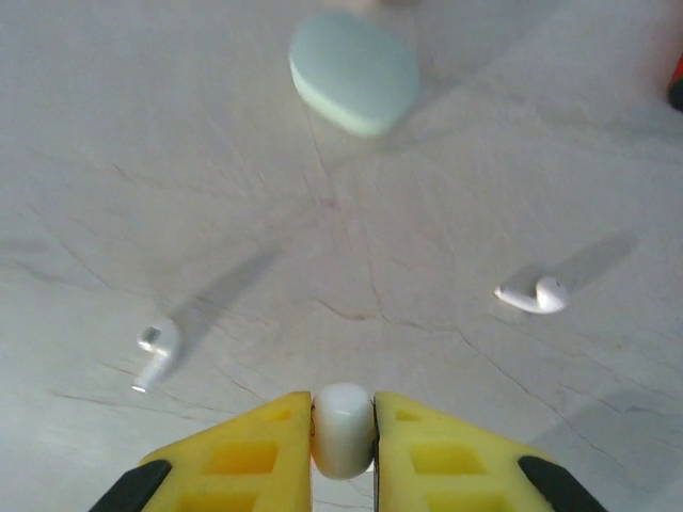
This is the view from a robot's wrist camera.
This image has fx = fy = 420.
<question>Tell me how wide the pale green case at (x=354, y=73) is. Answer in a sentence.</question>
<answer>The width of the pale green case at (x=354, y=73) is 0.059 m.</answer>
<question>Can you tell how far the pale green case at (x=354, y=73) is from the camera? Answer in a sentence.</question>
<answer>The image puts the pale green case at (x=354, y=73) at a depth of 0.178 m.</answer>
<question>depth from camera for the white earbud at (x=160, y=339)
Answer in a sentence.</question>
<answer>Looking through the camera, the white earbud at (x=160, y=339) is about 0.181 m away.</answer>
